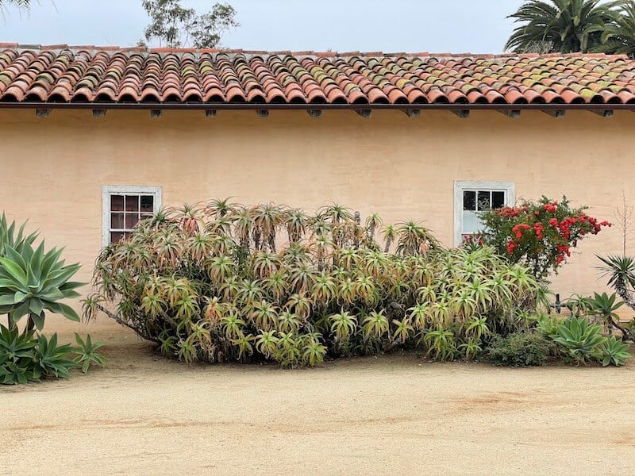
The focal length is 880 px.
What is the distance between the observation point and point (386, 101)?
1262cm

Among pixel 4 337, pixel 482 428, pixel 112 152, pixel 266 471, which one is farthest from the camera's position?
pixel 112 152

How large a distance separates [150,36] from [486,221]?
25530 millimetres

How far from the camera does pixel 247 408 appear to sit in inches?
307

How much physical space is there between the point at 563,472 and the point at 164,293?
5116 mm

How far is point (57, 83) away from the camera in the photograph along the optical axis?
1263cm

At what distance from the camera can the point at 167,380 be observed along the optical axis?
30.5 feet

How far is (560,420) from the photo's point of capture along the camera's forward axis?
24.1ft

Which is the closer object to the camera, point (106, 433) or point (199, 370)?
point (106, 433)

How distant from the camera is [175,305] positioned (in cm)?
975

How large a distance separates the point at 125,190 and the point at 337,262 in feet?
13.3

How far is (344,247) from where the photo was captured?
1051 cm

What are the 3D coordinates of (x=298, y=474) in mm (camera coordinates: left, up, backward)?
(123, -1567, -5848)

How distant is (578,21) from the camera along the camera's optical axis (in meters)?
36.1

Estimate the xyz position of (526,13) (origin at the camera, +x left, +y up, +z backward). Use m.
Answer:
(-8.90, 9.54, -37.62)

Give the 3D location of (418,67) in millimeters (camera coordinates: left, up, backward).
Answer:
(-1725, 2915, -15070)

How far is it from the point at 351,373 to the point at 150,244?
275 cm

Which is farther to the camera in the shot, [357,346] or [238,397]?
[357,346]

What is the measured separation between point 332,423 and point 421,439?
2.78ft

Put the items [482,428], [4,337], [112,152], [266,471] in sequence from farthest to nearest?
1. [112,152]
2. [4,337]
3. [482,428]
4. [266,471]

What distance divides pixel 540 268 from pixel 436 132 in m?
2.54

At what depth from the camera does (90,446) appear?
6.55 m

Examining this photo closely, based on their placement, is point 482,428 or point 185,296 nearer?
point 482,428
